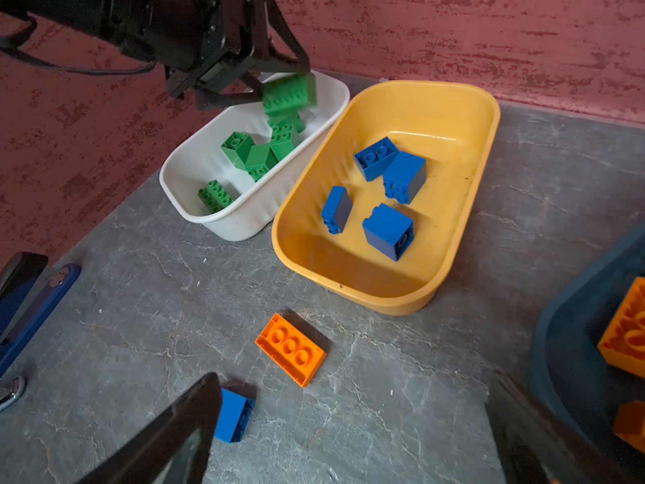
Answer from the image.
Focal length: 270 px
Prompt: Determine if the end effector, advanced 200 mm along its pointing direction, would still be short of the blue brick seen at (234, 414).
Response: No.

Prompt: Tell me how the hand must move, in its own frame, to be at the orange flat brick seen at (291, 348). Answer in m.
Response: It's 0.052 m left, 0.115 m down and 0.121 m forward.

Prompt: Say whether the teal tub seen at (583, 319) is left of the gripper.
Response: No.

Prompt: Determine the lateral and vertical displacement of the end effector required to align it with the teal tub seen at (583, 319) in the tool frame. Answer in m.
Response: In the tool frame, pointing the fingers straight at the teal tub seen at (583, 319) calls for a shift of 0.185 m right and 0.063 m down.

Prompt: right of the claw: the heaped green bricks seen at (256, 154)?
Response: No.

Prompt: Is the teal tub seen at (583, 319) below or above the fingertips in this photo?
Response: In the photo, the teal tub seen at (583, 319) is above the fingertips.

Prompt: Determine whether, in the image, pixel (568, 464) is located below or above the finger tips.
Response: Pixel (568, 464) appears below the finger tips in the image.

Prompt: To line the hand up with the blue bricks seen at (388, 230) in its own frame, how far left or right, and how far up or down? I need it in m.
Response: Aligning the claw with the blue bricks seen at (388, 230) in the gripper's own frame takes 0.039 m right and 0.025 m down.

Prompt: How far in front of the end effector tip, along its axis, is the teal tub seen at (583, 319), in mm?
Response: Roughly 98 mm.

